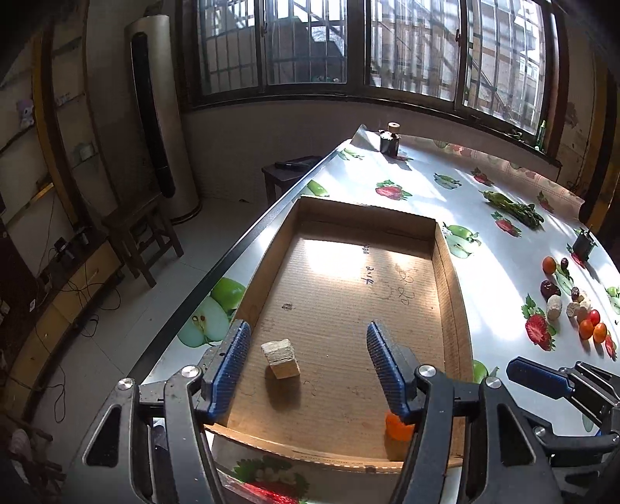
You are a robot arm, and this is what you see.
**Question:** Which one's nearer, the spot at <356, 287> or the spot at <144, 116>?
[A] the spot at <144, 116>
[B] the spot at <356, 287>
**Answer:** [B] the spot at <356, 287>

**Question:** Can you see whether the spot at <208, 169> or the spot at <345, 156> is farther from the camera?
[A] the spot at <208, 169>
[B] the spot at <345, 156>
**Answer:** [A] the spot at <208, 169>

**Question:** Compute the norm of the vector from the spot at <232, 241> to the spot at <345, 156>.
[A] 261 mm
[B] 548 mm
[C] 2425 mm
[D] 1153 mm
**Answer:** [D] 1153 mm

